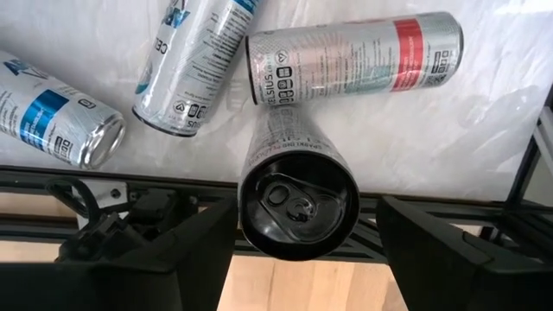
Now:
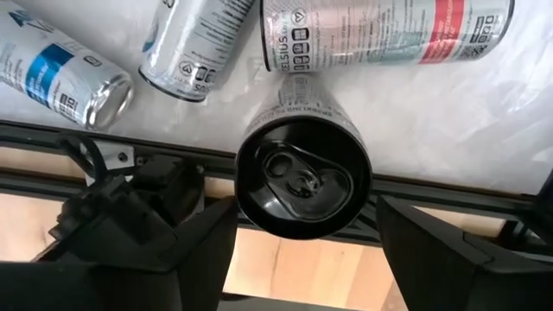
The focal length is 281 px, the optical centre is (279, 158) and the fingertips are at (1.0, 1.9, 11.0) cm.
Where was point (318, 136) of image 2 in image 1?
[311, 167]
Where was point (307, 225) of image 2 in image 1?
[304, 247]
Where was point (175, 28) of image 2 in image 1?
[168, 72]
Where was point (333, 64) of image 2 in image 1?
[315, 96]
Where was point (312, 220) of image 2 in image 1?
[309, 242]
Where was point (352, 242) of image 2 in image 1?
[344, 260]
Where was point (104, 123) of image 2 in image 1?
[98, 161]
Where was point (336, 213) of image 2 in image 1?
[331, 234]
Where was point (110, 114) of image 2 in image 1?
[103, 152]
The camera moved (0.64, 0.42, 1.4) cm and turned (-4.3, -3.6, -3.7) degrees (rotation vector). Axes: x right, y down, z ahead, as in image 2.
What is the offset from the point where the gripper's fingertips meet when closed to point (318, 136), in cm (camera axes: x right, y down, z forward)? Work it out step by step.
Same point in image 1: (311, 167)
Lens distortion: small
Without the rotation = (311, 167) rotated by (4.3, 3.6, 3.7) degrees = (329, 149)
Parallax in y = 149 - 136 = 13 px
Pixels from centre = 149 - 158 = -9 px
Depth = (focal length · move down - pixels from centre · move ahead) / parallax = (281 · 0.42 - (-9) · 1.4) / 13 = (118.02 - (-12.6)) / 13 = 130.62 / 13 = 10.0 cm
Right of the camera = (x - centre x) · depth / focal length = (318 - 279) · 10.0 / 281 = 1.4 cm
Down from the camera = (y - centre y) · depth / focal length = (136 - 158) · 10.0 / 281 = -0.8 cm
From the fingertips = (right, down, depth) - fingertips = (1.4, -0.8, 10.0) - (1.0, 1.9, 11.0) = (0.4, -2.7, -1.0) cm
Between the fingers? no
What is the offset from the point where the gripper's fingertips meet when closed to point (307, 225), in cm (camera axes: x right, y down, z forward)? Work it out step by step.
Same point in image 1: (304, 247)
Lens distortion: small
Without the rotation = (304, 247) rotated by (4.3, 3.6, 3.7) degrees = (316, 227)
Parallax in x = 316 - 307 = 9 px, too small to triangulate
Depth by eye ≈ 12.0 cm
Right of the camera = (x - centre x) · depth / focal length = (307 - 279) · 12.0 / 281 = 1.2 cm
Down from the camera = (y - centre y) · depth / focal length = (225 - 158) · 12.0 / 281 = 2.9 cm
From the fingertips = (right, down, depth) - fingertips = (1.2, 2.9, 12.0) - (1.0, 1.9, 11.0) = (0.2, 1.0, 1.0) cm
Between the fingers? maybe
